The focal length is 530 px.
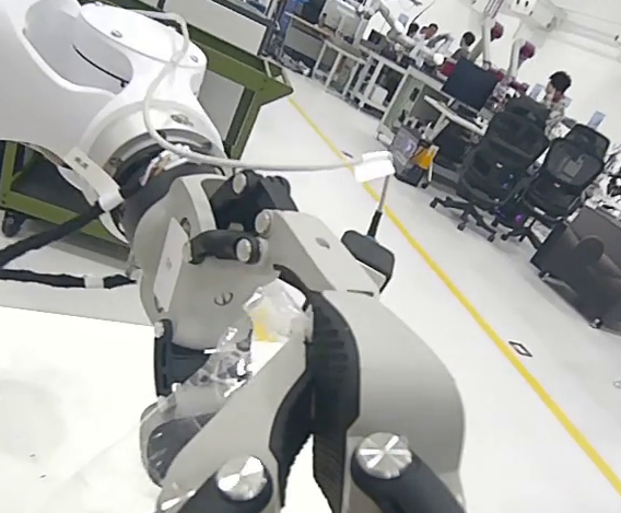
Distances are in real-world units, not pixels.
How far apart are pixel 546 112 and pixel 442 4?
3.01 meters

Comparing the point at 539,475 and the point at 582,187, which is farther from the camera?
the point at 582,187

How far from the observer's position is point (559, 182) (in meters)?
4.02

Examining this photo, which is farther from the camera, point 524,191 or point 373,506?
point 524,191

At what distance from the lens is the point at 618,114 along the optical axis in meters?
5.79

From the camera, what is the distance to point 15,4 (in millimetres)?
281

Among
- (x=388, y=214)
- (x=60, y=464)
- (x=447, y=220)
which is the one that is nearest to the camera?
(x=60, y=464)

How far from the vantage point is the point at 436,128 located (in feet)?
14.55

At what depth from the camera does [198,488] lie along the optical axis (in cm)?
8.0

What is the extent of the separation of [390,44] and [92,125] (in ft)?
19.15

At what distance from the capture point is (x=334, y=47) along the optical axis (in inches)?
228.97

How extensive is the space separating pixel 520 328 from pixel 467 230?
51.99 inches

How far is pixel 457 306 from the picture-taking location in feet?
8.83

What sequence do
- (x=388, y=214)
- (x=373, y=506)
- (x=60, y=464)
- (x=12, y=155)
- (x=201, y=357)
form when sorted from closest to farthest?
(x=373, y=506) → (x=201, y=357) → (x=60, y=464) → (x=12, y=155) → (x=388, y=214)

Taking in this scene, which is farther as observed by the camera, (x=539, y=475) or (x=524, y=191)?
(x=524, y=191)

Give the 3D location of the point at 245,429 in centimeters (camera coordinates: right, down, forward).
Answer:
(-1.3, 3.2, 9.4)

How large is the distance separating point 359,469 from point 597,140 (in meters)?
4.46

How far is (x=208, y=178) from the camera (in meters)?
0.24

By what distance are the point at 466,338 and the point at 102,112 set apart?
2.33 meters

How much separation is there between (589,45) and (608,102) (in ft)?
2.33

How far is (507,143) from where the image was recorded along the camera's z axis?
4.02 meters

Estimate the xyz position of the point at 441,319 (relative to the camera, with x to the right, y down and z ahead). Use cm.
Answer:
(59.7, 31.0, 249.1)

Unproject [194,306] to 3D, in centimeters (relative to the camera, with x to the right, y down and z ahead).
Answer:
(-5.4, 2.3, 23.4)
